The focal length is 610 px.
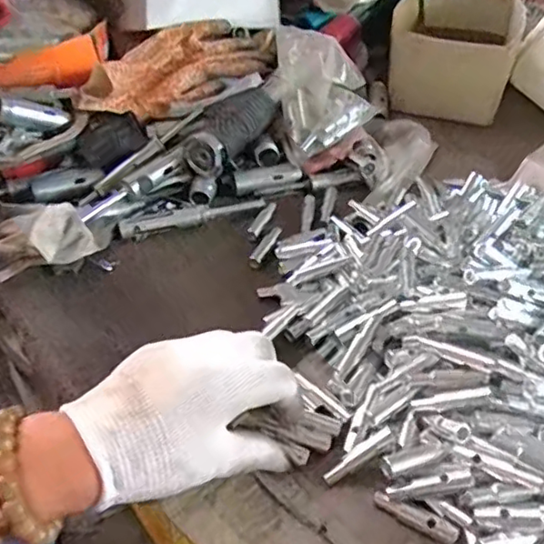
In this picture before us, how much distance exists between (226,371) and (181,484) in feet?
0.21

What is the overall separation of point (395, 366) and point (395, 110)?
0.40 m

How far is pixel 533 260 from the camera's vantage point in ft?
1.48

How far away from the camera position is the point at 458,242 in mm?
471

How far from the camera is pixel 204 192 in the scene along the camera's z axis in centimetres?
59.9

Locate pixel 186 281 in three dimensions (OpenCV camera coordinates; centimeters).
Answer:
(-7.3, 0.8, 53.2)

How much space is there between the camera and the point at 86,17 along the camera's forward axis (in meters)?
0.66

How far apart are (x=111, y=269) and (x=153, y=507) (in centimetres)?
21.8

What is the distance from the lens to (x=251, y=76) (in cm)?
62.3

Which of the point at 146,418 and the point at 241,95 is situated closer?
the point at 146,418

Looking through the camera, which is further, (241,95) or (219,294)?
(241,95)

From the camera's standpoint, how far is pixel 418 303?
0.45 metres

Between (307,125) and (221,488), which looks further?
(307,125)

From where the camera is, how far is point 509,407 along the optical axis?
0.39m

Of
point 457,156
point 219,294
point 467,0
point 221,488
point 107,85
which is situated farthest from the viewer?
point 467,0

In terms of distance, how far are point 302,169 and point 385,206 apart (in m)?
0.09

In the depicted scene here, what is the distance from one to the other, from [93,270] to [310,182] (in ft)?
0.76

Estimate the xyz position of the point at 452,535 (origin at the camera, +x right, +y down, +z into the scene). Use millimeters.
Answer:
(105, 152, 368)

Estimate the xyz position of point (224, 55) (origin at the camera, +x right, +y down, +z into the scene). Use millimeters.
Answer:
(-52, -233, 650)

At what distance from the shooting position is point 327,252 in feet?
1.71

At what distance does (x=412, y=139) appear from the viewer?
65.9 cm

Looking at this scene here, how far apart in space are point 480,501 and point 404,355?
0.348 feet

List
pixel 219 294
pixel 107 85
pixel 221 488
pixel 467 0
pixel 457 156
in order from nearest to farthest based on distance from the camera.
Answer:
1. pixel 221 488
2. pixel 219 294
3. pixel 107 85
4. pixel 457 156
5. pixel 467 0
